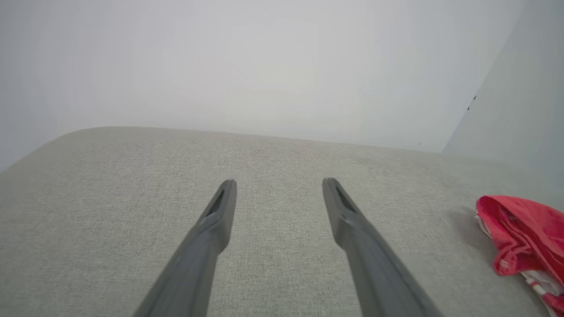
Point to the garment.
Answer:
[525, 233]

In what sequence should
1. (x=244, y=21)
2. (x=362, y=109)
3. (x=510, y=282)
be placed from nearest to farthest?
(x=510, y=282), (x=244, y=21), (x=362, y=109)

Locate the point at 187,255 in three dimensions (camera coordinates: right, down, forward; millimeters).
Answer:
(-27, 31, 63)

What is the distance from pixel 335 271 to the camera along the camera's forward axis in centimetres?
20.5

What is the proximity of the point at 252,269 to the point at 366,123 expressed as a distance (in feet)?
1.91

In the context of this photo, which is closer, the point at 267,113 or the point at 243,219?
the point at 243,219

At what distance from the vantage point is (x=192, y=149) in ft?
1.20

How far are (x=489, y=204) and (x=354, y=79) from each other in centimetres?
43.0

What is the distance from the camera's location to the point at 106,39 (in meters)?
0.48

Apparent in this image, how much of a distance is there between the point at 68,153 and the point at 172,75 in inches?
11.13

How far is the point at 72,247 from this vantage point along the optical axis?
19.5 centimetres

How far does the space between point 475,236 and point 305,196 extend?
0.719 feet

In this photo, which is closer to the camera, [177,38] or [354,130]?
[177,38]

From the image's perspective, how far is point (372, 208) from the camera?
0.932ft

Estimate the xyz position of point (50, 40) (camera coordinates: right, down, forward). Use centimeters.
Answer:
(-51.3, -24.2, 46.2)

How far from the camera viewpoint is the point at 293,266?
204mm

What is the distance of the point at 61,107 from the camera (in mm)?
536

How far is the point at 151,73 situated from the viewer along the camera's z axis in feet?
1.72
